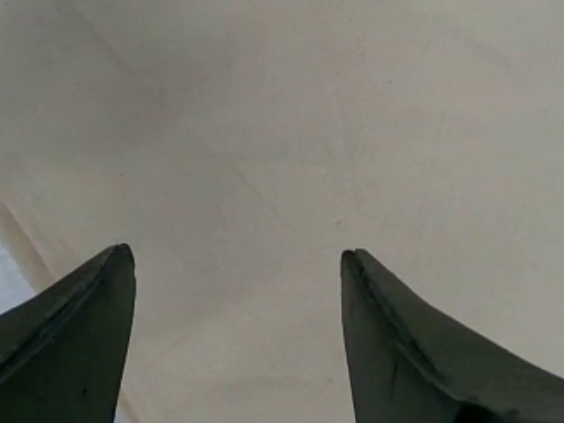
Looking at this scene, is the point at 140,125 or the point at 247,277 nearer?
the point at 140,125

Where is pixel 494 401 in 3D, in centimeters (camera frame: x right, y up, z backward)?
(2.2, -1.9, -7.1)

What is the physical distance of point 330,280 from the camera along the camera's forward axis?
0.266 m

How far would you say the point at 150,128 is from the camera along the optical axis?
8.73 inches

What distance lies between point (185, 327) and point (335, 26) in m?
0.122

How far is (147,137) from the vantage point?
22.3 cm

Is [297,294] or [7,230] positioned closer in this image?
[7,230]

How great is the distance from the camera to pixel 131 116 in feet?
0.717

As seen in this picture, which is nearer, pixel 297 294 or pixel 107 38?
pixel 107 38

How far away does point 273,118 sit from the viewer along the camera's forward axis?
233 millimetres

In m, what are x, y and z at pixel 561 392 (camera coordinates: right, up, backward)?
(0.030, -0.019, -0.075)

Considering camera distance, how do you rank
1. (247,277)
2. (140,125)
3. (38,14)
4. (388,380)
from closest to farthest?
(388,380) → (38,14) → (140,125) → (247,277)

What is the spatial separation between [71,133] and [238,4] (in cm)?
6.8

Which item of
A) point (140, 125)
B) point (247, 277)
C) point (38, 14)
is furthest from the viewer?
point (247, 277)

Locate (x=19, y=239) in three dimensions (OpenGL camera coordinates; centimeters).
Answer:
(-8.8, -0.9, -22.4)

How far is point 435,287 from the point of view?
283 mm

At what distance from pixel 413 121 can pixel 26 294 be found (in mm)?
151

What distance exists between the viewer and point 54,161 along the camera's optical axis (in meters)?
0.217

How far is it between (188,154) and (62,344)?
0.137 m

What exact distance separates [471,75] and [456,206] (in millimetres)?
52

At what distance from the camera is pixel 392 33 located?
23.3cm

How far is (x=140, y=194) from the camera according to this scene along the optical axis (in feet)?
0.754

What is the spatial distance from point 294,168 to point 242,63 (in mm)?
43
